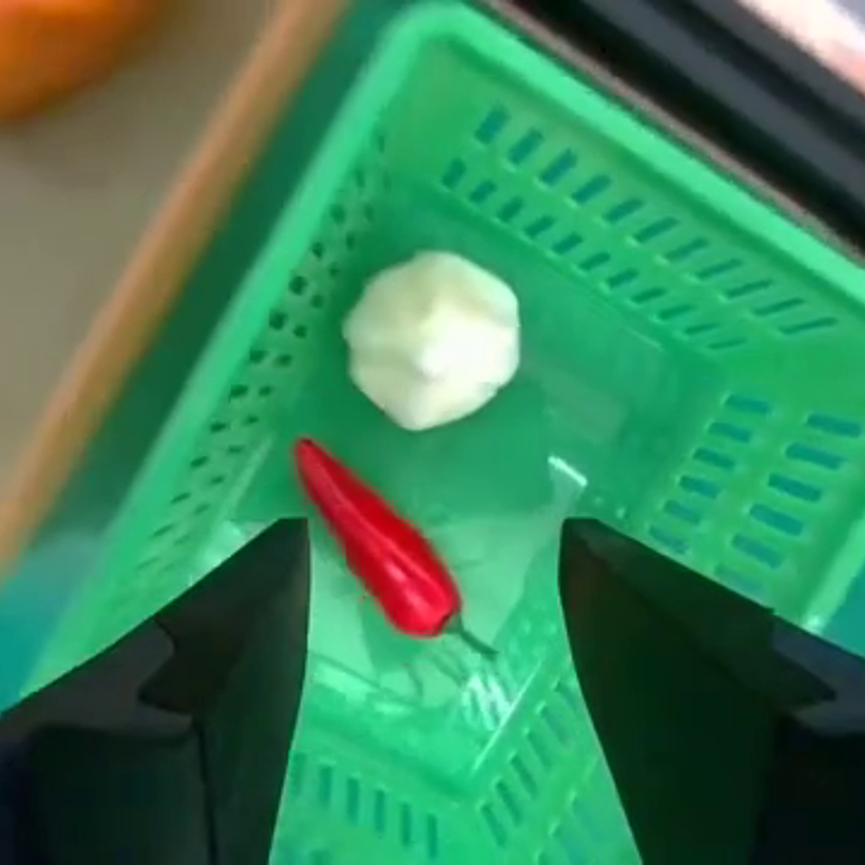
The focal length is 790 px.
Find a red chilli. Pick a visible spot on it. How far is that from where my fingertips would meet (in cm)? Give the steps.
Where the fingertips would meet: pixel (455, 560), depth ≈ 10.9 cm
Red chilli: pixel (383, 553), depth ≈ 17.1 cm
Forward = object depth - fingertip depth = 17.1 - 10.9 = 6.2 cm
Right of the fingertips ≈ -1.0 cm
Down from the fingertips ≈ 0.9 cm
Straight-line distance = √(forward² + right² + down²) = √(6.2² + (-1.0)² + 0.9²) = 6.3 cm
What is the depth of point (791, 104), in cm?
16.7
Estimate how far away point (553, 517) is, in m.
0.186
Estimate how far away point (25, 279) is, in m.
0.172
